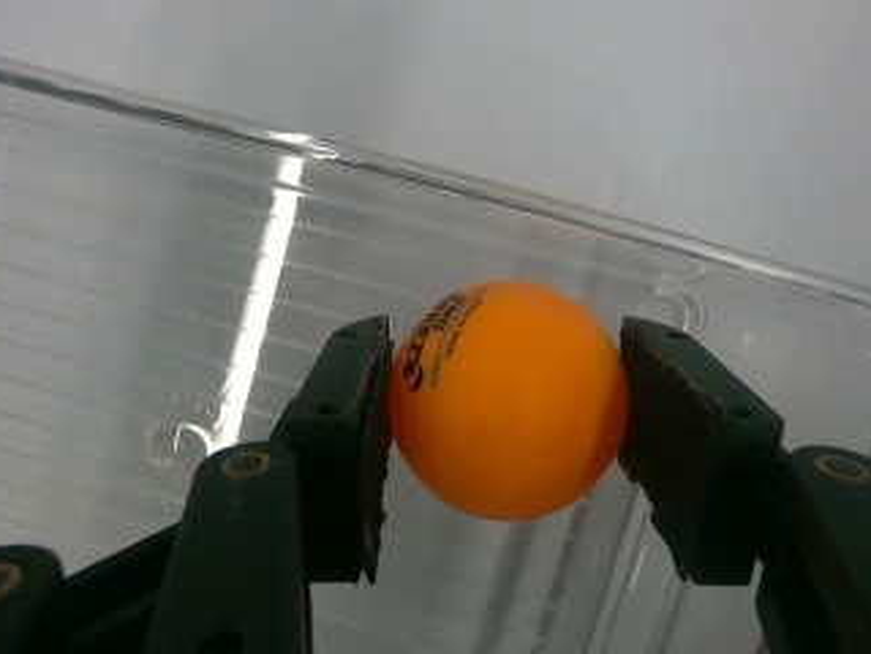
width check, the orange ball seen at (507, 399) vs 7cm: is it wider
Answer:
No
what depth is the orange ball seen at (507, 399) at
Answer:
Around 7.5cm.
